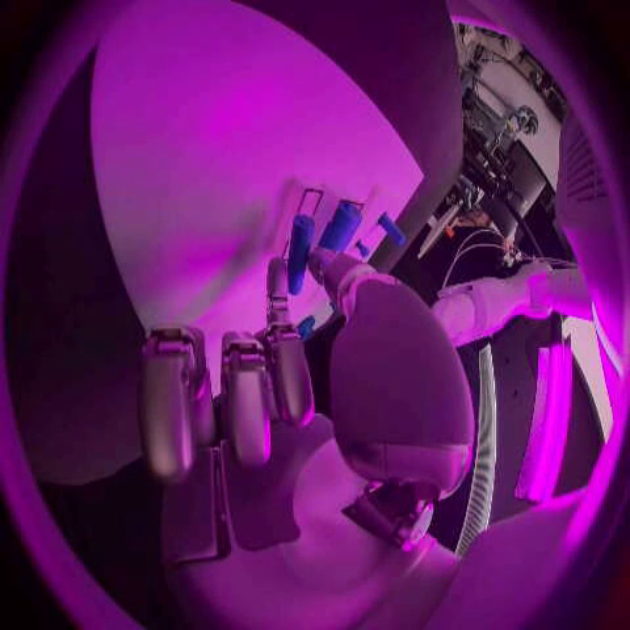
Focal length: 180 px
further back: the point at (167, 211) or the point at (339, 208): point at (339, 208)
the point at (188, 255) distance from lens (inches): 4
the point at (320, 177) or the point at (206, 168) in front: point at (206, 168)
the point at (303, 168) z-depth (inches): 4
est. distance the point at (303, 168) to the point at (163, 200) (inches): 4
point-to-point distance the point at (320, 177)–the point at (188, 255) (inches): 4
